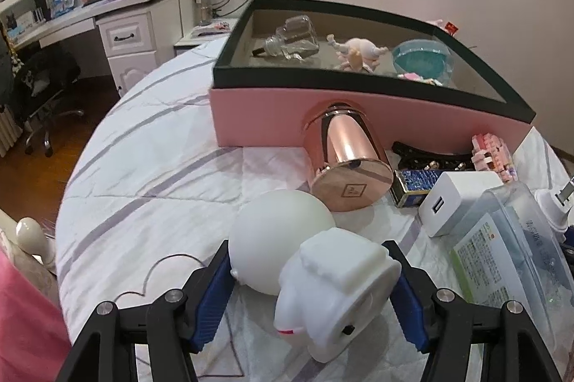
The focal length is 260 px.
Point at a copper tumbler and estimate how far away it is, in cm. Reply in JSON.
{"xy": [351, 175], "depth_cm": 12.4}
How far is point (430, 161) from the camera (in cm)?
17.2
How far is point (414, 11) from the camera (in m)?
1.094
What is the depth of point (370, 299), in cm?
7.6
